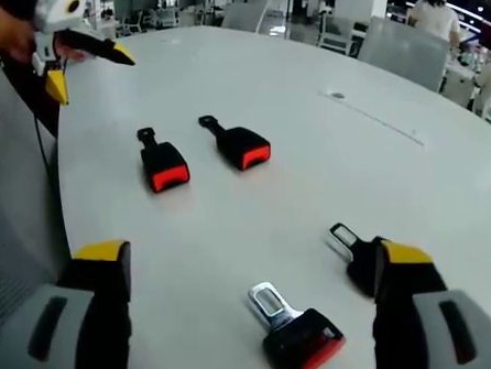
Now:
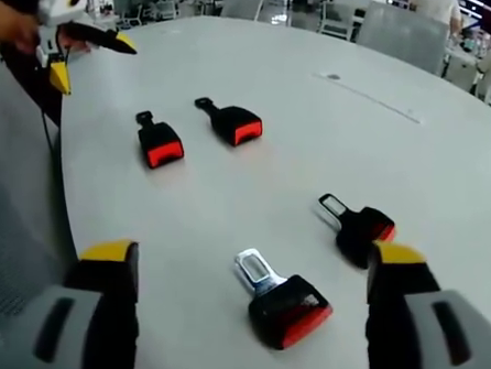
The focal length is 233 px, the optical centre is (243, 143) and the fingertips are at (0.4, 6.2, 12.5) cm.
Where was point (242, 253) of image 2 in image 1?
[256, 287]
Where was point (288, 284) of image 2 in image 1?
[304, 318]
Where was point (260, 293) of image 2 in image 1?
[275, 327]
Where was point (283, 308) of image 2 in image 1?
[299, 341]
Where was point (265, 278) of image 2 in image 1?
[280, 311]
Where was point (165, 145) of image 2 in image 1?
[171, 169]
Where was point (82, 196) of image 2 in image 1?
[79, 212]
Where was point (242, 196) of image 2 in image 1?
[252, 225]
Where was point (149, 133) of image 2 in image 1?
[152, 154]
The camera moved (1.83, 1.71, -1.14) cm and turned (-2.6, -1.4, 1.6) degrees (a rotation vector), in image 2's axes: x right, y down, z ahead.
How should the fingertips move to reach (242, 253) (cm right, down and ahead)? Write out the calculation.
In image 1: (256, 287)
Lens distortion: too large to triangulate
Estimated depth ≈ 18.3 cm
Right of the camera ≈ -0.1 cm
Down from the camera ≈ 9.5 cm
Offset = (right, down, depth) − fingertips = (-0.1, 9.5, 18.3) − (0.4, 6.2, 12.5) = (-0.5, 3.3, 5.8) cm
Between the fingers? no
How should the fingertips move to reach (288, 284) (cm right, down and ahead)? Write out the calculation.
In image 1: (304, 318)
Lens distortion: too large to triangulate
Estimated depth ≈ 14.2 cm
Right of the camera ≈ 3.3 cm
Down from the camera ≈ 10.1 cm
Offset = (right, down, depth) − fingertips = (3.3, 10.1, 14.2) − (0.4, 6.2, 12.5) = (2.9, 3.9, 1.7) cm
Between the fingers? no
